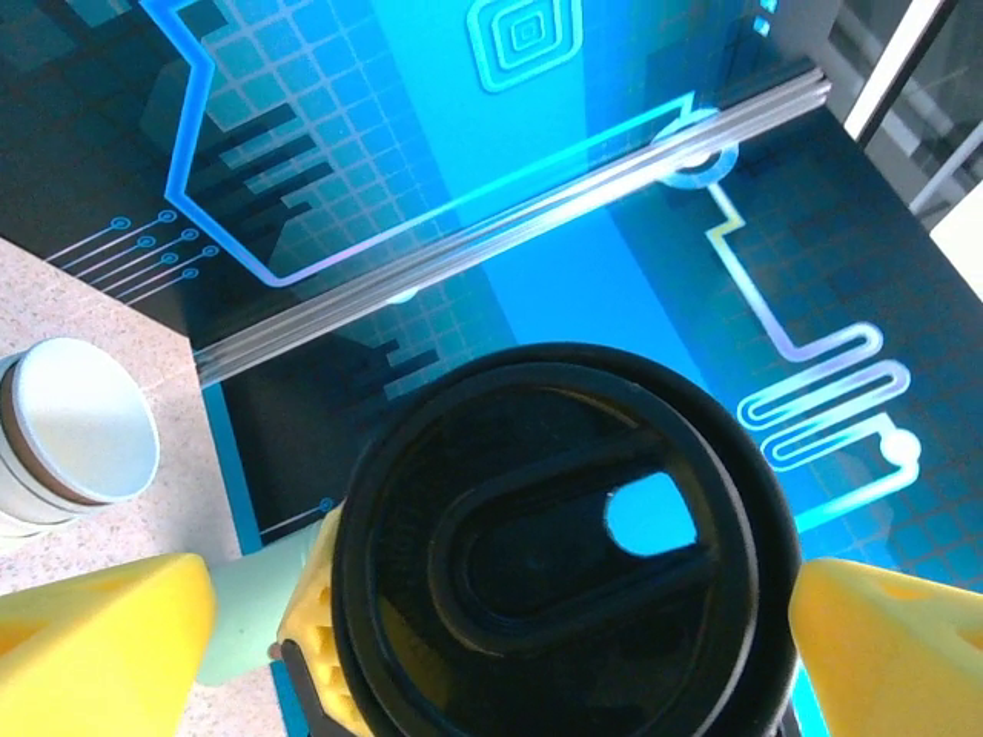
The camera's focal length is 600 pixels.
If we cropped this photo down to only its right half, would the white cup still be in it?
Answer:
no
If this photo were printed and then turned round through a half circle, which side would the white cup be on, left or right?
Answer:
right
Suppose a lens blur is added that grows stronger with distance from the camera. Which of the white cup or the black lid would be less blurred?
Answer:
the black lid
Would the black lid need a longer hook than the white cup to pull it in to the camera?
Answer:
no
